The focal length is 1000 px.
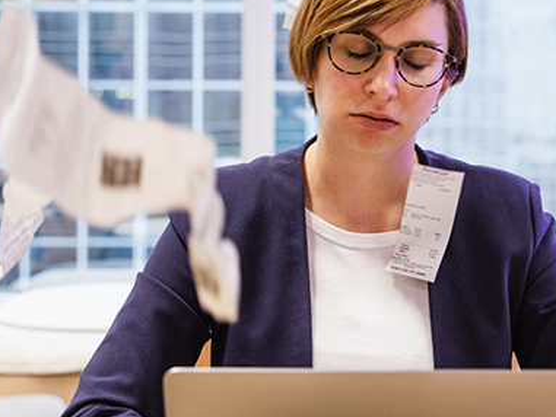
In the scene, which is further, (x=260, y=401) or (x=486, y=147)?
(x=486, y=147)

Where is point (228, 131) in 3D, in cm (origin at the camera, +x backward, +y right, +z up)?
(-413, -20, 32)

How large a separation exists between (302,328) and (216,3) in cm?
299

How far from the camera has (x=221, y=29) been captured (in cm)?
409

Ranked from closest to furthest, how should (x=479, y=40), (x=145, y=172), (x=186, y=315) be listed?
(x=145, y=172) → (x=186, y=315) → (x=479, y=40)

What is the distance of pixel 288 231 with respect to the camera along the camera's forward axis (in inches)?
52.3

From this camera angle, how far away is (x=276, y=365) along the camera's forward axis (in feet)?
4.18

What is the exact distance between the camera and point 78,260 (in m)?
4.09

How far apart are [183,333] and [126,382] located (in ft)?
0.39

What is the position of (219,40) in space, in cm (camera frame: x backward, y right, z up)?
(-409, -24, 69)

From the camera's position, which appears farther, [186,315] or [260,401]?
[186,315]

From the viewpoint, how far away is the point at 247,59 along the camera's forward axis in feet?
13.3

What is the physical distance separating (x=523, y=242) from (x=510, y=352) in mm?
147

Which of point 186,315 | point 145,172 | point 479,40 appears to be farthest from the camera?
point 479,40

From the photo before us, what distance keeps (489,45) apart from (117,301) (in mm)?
2109

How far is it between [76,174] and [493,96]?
3.60 meters

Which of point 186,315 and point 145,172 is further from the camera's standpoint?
point 186,315

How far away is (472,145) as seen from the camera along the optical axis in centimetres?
410

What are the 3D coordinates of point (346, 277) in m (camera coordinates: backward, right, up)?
(-1.36, 0.09, -0.09)

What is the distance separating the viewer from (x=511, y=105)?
407cm

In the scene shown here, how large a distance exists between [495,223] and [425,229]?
0.32ft

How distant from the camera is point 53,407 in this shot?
2.87m

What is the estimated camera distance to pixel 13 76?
2.17 feet
